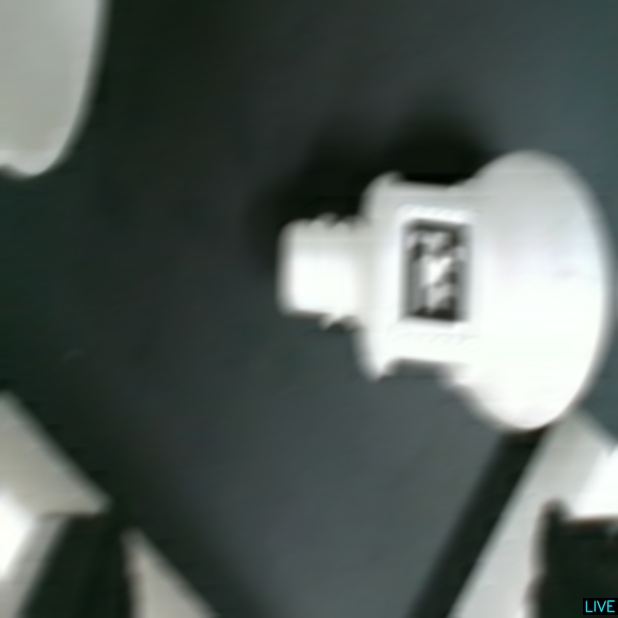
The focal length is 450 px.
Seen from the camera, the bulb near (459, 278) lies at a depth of 16 centimeters.
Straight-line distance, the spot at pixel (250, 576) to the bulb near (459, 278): 13 centimeters.
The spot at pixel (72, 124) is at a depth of 15 centimeters.
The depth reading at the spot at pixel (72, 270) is 18 centimeters.
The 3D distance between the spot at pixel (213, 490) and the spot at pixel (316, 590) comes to 6 centimeters.
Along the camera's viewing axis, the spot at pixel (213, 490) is 21 centimeters out.
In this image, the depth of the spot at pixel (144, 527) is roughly 20 centimeters.
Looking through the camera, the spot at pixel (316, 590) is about 22 centimeters away.
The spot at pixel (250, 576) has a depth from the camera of 22 centimeters.
